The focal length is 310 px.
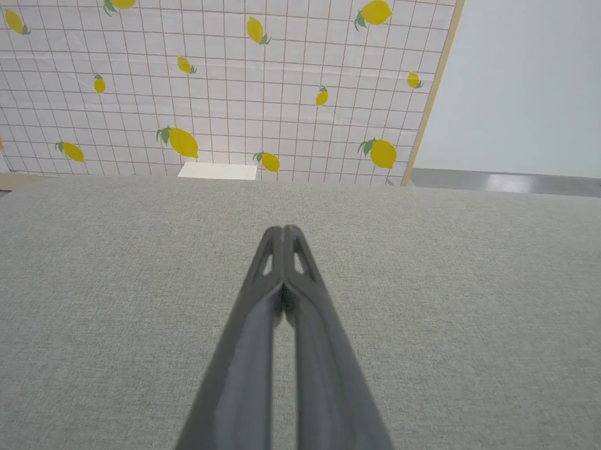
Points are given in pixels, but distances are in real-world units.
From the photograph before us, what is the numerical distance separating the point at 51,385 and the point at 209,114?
75.7 cm

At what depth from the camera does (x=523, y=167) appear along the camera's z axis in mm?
1187

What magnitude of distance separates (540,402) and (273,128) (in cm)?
78.1

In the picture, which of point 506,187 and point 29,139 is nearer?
point 29,139

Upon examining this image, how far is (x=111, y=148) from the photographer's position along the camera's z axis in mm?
836

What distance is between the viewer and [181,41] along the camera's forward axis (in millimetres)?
692

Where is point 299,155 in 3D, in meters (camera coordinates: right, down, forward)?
(-0.005, -0.206, 0.898)

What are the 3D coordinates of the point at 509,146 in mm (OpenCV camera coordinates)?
(739, -280, 1132)

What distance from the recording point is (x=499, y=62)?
955mm

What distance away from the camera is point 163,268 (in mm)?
252

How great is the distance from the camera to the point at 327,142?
0.881m

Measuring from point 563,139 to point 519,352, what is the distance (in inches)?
49.40

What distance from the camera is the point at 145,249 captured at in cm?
26.8

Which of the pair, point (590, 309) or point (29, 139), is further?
point (29, 139)

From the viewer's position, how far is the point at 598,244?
35.4cm

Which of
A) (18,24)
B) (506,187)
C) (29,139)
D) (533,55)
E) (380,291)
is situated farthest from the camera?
(506,187)

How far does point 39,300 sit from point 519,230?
18.40 inches

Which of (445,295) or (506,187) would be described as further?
(506,187)

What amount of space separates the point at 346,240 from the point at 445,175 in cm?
102.5

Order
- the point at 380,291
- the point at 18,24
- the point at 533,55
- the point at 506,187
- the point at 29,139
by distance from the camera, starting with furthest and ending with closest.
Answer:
the point at 506,187 > the point at 533,55 > the point at 29,139 > the point at 18,24 > the point at 380,291

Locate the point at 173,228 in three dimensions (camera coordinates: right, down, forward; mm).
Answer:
(-128, 3, 297)

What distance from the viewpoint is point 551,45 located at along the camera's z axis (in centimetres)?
93.6

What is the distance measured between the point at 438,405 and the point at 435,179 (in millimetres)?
1113
